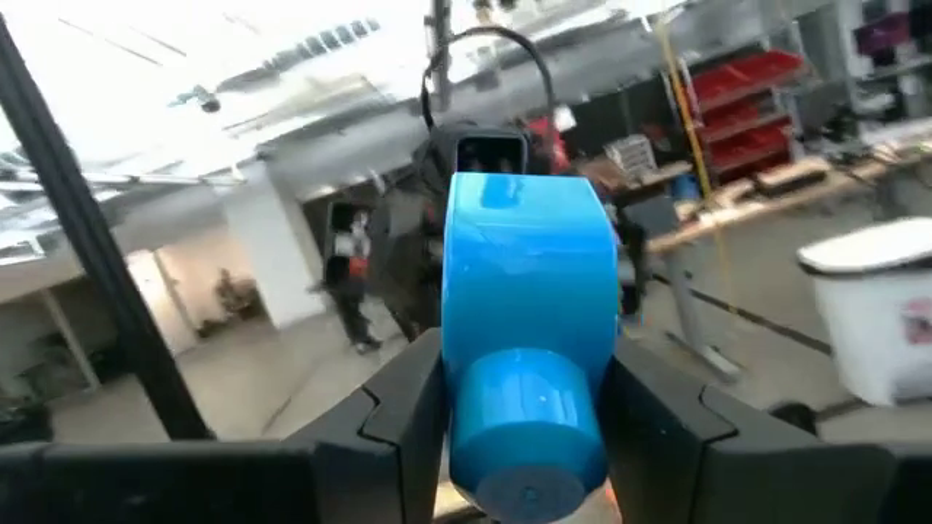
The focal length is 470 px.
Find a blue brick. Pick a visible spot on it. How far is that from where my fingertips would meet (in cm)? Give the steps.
Where the fingertips would meet: at (514, 344), depth ≈ 10.9 cm
Blue brick: at (527, 313), depth ≈ 8.4 cm
Forward = object depth - fingertip depth = 8.4 - 10.9 = -2.5 cm
Right of the fingertips ≈ 0.0 cm
Down from the fingertips ≈ -1.0 cm
Distance = sqrt(forward^2 + right^2 + down^2) = sqrt((-2.5)^2 + 0.0^2 + (-1.0)^2) = 2.7 cm
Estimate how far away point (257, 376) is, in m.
4.799
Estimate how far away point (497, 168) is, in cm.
29.7
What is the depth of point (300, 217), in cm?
492.1
